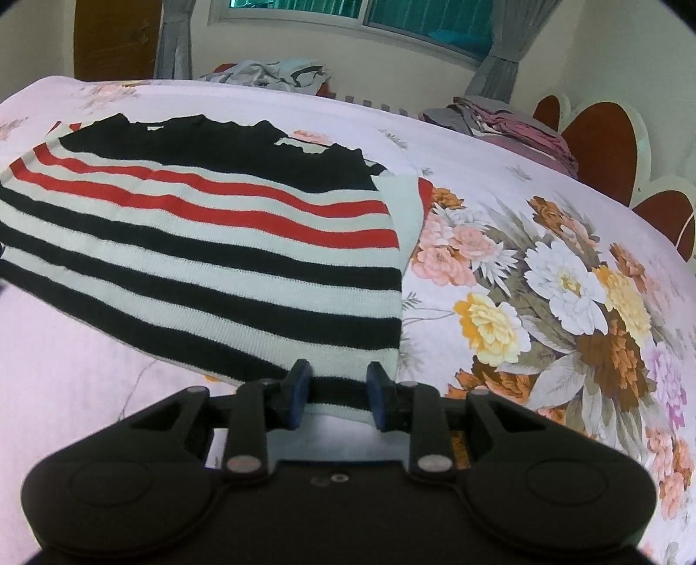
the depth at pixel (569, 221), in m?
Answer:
0.384 meters
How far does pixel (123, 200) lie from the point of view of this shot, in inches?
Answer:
8.1 inches
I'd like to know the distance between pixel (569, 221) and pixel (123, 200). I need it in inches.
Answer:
21.2 inches
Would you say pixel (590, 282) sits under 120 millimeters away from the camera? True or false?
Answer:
False
